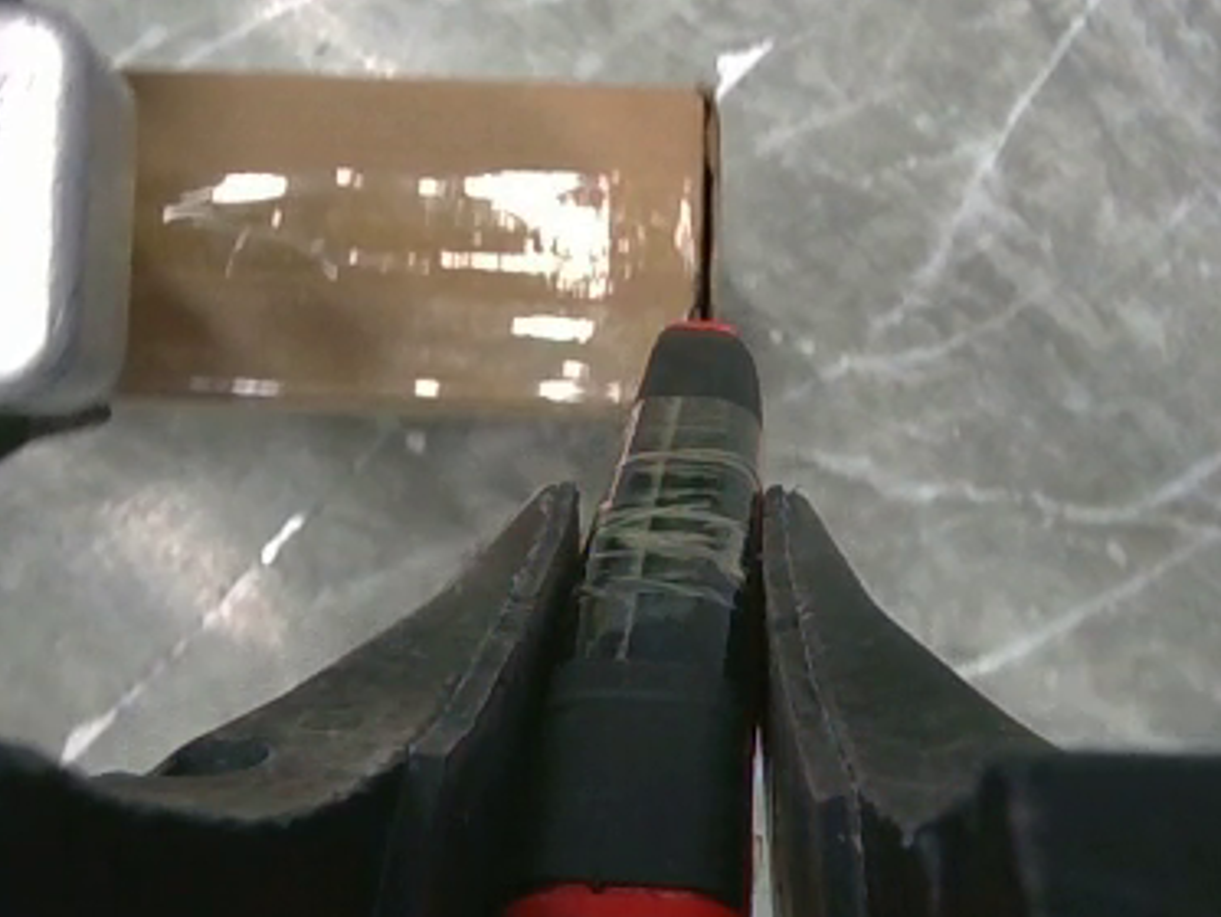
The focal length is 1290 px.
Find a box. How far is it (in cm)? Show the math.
Location: (417, 247)
Edges: (413, 414), (424, 83)
Apparent size = √((424 − 413)² + (414 − 83)²) = 331 px
Actual size ≈ 6.1 cm
Distance = focal length × actual size ÷ apparent size = 1290 × 6.1 ÷ 331 = 23.8 cm
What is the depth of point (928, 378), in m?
0.423
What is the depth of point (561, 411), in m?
0.239
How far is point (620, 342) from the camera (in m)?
0.235
